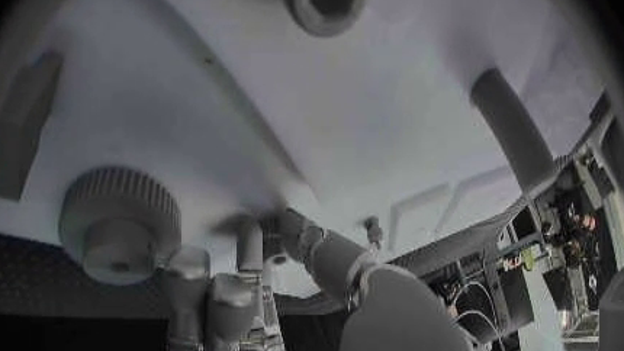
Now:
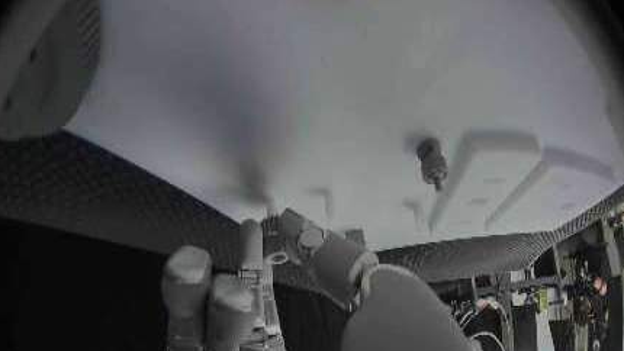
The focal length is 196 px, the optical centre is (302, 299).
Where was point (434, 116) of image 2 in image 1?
[369, 207]
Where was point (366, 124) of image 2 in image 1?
[328, 225]
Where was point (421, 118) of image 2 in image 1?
[361, 211]
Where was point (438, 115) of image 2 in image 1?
[371, 205]
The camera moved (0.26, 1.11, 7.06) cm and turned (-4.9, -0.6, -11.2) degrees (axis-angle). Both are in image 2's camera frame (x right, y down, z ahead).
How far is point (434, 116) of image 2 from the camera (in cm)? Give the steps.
In image 1: (369, 207)
Lens distortion: too large to triangulate
Depth: about 6.3 cm
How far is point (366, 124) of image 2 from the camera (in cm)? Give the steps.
In image 1: (328, 225)
Lens distortion: too large to triangulate
Depth: about 7.4 cm
